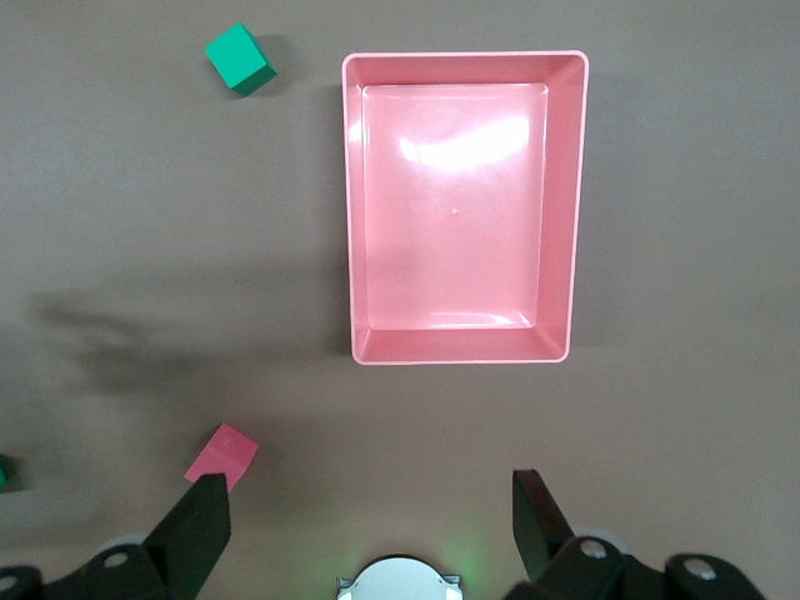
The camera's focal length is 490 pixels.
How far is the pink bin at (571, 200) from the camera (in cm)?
51.2
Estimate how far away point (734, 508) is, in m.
0.70
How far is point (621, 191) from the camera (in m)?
0.59
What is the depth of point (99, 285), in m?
0.62
